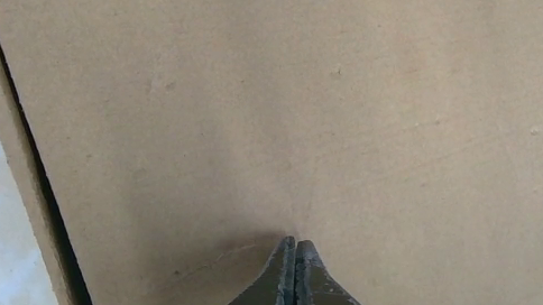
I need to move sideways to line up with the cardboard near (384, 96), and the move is 0.032 m to the right.
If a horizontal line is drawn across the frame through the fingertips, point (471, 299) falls below it.
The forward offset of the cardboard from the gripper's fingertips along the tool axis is 0.060 m.
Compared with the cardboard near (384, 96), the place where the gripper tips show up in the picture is lower.
